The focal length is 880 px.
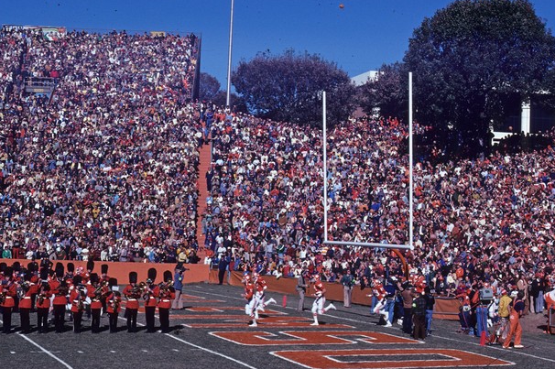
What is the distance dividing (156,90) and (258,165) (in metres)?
11.1

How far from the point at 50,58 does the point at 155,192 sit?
17.1 meters

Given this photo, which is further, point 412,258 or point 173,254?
point 173,254

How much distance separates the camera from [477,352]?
21.4 m

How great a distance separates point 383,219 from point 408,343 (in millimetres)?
13476

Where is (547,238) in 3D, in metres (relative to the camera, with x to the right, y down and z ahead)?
(9.17, 1.84, 29.87)

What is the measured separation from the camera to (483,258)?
99.3ft

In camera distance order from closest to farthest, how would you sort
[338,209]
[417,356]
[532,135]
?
[417,356] → [338,209] → [532,135]

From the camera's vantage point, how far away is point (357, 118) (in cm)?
5982

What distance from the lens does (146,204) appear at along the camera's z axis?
136 feet

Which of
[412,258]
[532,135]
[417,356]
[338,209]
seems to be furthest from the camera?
[532,135]

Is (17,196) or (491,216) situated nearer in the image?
(491,216)

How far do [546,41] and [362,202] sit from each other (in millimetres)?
17409

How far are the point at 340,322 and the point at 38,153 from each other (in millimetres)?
23913

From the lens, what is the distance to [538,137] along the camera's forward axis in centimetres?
4668

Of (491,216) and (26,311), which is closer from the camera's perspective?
(26,311)

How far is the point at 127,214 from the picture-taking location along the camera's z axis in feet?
136

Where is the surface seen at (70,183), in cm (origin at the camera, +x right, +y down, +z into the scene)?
(-1012, -5, 4328)

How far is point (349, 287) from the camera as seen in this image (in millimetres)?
32395

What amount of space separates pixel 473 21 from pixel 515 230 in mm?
21286

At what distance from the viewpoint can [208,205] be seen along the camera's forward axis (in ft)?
137

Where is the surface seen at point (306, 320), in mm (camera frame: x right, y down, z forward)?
(887, 4190, 27131)

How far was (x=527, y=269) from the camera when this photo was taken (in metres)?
28.2
